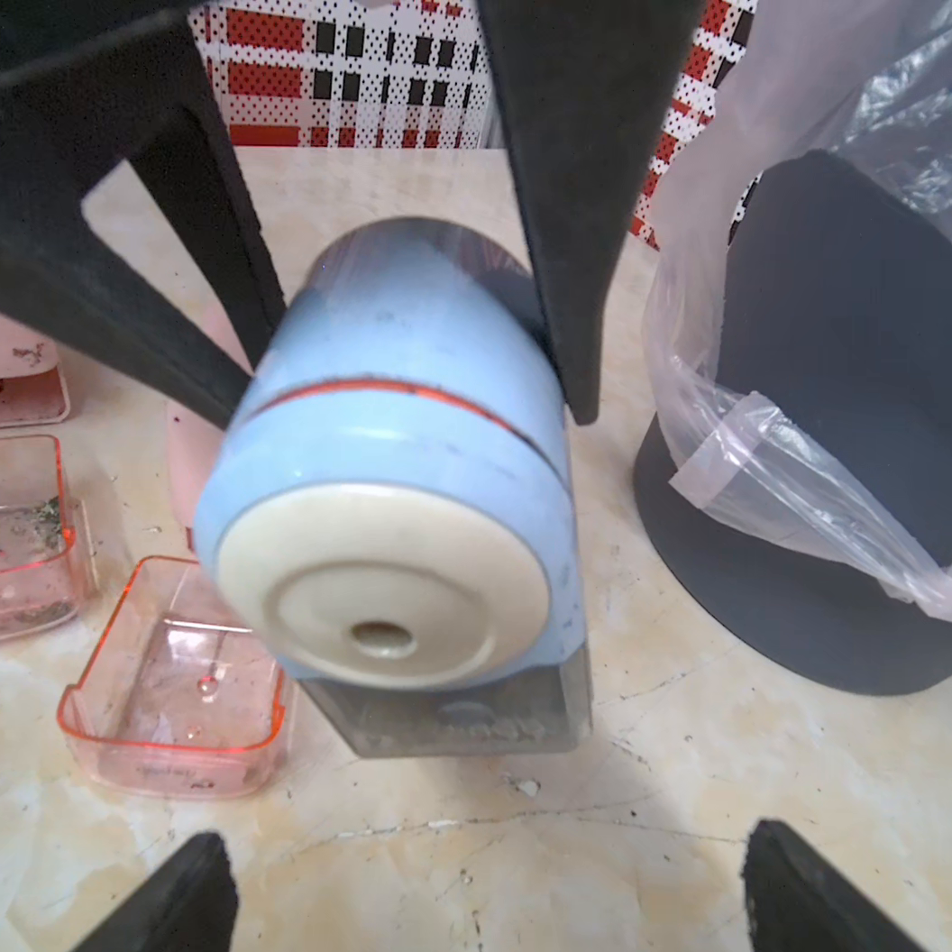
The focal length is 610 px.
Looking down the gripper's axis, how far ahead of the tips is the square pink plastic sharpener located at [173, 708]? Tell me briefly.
Around 90mm forward.
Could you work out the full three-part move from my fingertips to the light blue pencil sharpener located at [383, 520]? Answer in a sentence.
The fingertips need to go 13mm to the left, 55mm up and 5mm forward.
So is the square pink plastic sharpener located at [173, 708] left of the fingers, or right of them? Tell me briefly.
Left, judging by the image.
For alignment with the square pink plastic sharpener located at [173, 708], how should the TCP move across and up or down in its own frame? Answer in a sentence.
In gripper coordinates, pointing the fingers straight at the square pink plastic sharpener located at [173, 708] calls for a shift of 103mm to the left and 48mm down.
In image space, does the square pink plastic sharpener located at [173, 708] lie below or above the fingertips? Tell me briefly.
The square pink plastic sharpener located at [173, 708] appears above the fingertips in the image.
